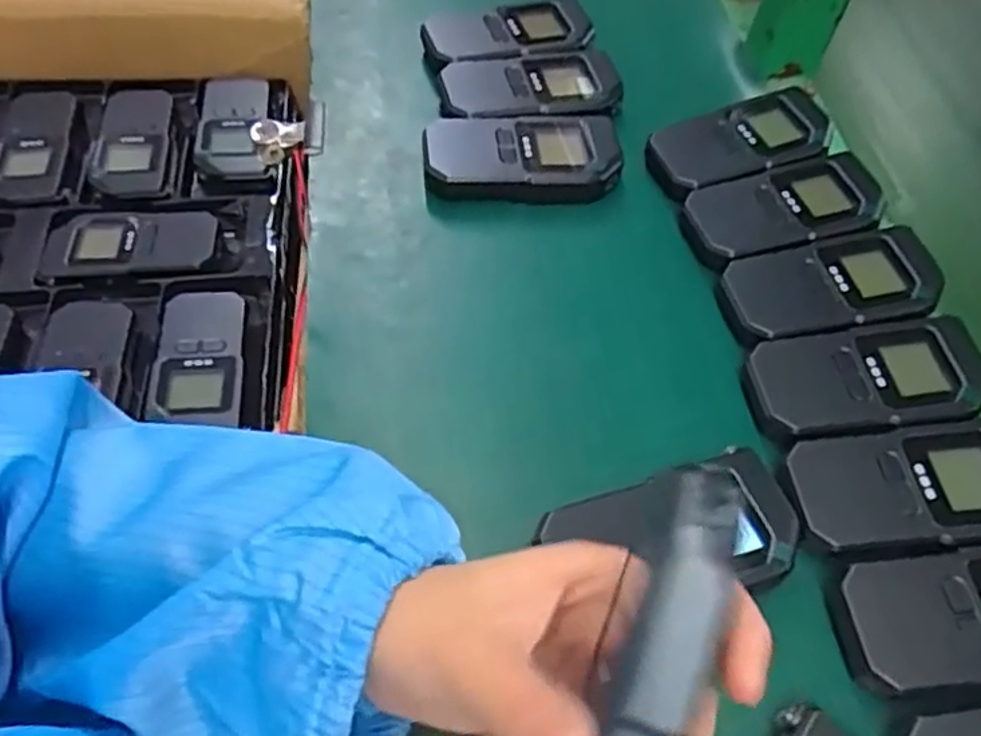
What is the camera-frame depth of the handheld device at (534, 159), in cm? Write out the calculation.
Opposite edges: (423, 162), (622, 158)
Physical span across the view ≈ 12.0 cm
Span in the image = sqrt((622 - 423)^2 + (162 - 158)^2) = 199 px
Focal length ≈ 790 px
Depth = focal length * physical span / span in the image = 790 * 12.0 / 199 = 47.6 cm
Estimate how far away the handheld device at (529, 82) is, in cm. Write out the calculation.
Opposite edges: (439, 96), (620, 78)
Physical span across the view ≈ 11.7 cm
Span in the image = sqrt((620 - 439)^2 + (96 - 78)^2) = 182 px
Depth = focal length * physical span / span in the image = 790 * 11.7 / 182 = 50.8 cm
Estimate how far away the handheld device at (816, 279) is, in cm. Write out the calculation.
Opposite edges: (719, 306), (939, 267)
Physical span across the view ≈ 12.2 cm
Span in the image = sqrt((939 - 719)^2 + (306 - 267)^2) = 223 px
Depth = focal length * physical span / span in the image = 790 * 12.2 / 223 = 43.2 cm
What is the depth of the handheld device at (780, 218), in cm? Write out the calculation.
Opposite edges: (684, 237), (877, 182)
Physical span across the view ≈ 11.8 cm
Span in the image = sqrt((877 - 684)^2 + (237 - 182)^2) = 201 px
Depth = focal length * physical span / span in the image = 790 * 11.8 / 201 = 46.4 cm
